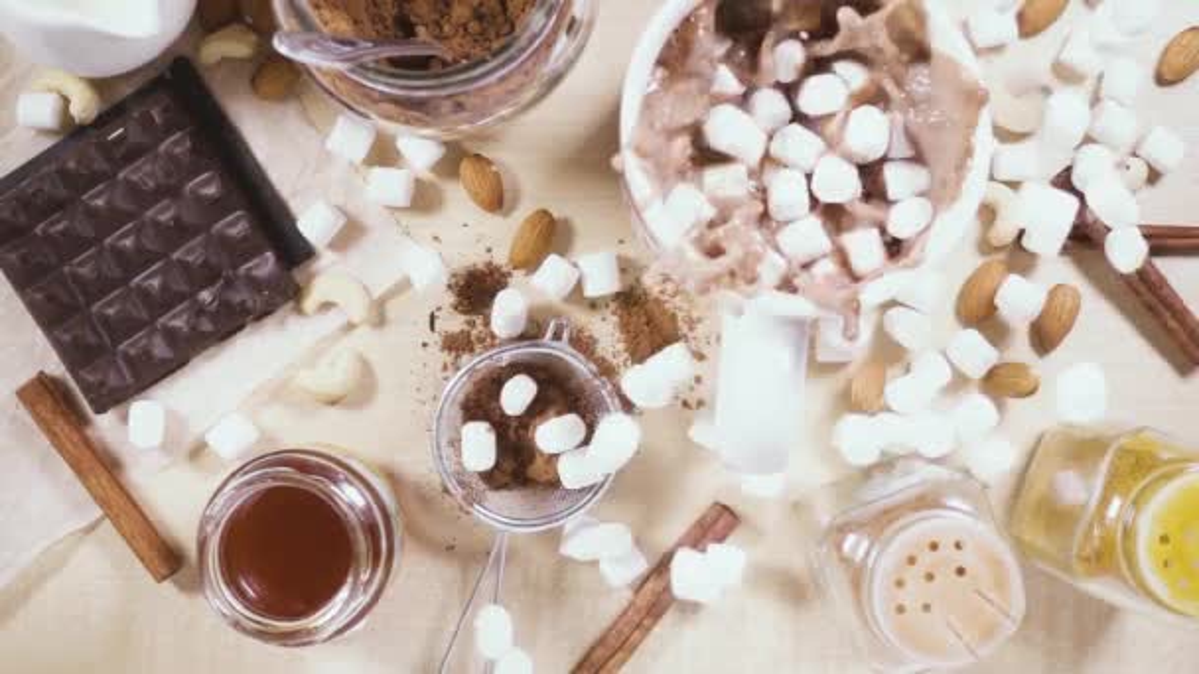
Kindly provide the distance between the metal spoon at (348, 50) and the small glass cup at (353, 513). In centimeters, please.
16.4 centimeters
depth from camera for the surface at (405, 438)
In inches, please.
26.7 inches
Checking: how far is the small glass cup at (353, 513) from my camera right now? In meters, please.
0.647 meters
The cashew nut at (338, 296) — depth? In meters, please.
0.661 meters
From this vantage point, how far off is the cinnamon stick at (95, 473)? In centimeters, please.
66.8 centimeters
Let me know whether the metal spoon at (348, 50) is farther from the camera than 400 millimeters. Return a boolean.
true
